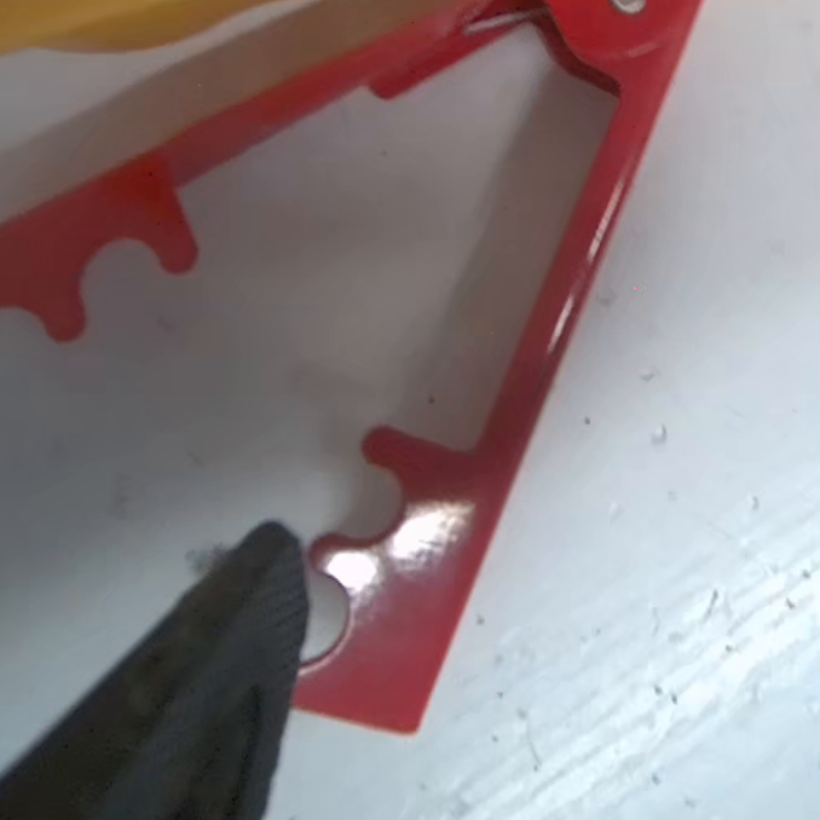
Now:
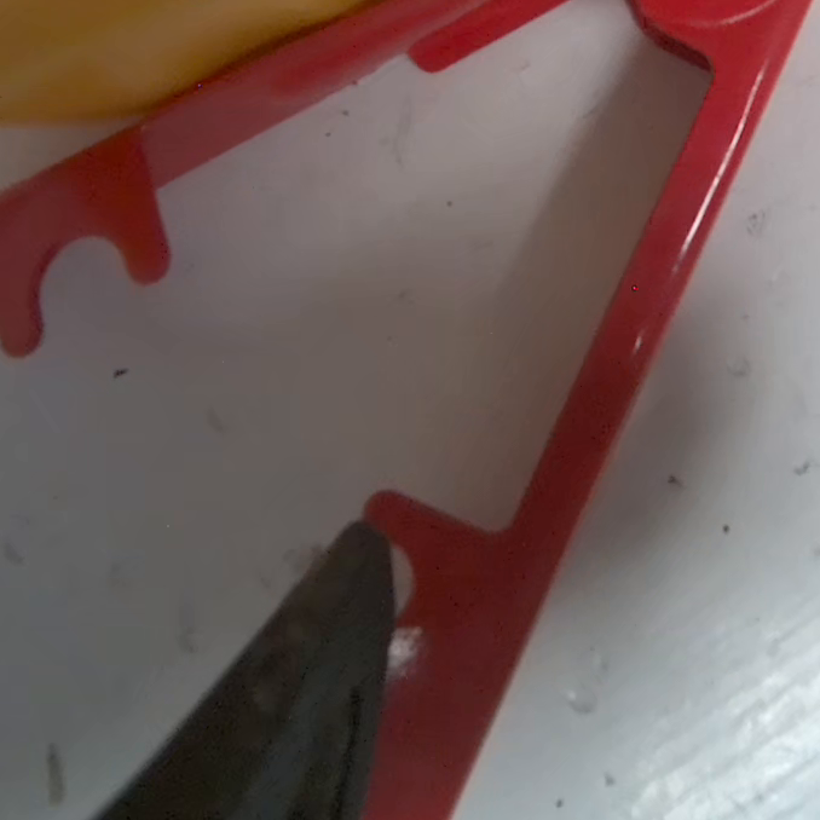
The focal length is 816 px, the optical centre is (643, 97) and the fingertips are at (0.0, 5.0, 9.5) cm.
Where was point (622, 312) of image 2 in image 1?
[557, 279]
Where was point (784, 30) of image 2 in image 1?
[669, 61]
